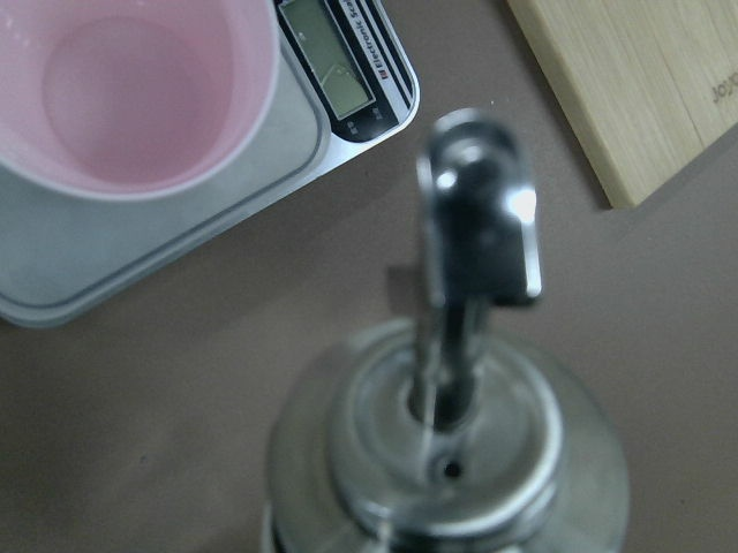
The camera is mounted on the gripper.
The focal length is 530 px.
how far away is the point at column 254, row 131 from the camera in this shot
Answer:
13.3 cm or so.
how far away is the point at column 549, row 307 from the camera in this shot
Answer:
31.3 cm or so.
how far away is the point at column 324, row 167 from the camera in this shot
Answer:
24.2 cm or so.
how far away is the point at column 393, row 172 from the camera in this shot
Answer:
27.5 cm or so.
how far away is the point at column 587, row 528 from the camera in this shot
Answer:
13.6 cm or so.
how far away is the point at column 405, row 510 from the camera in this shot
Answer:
11.8 cm or so.
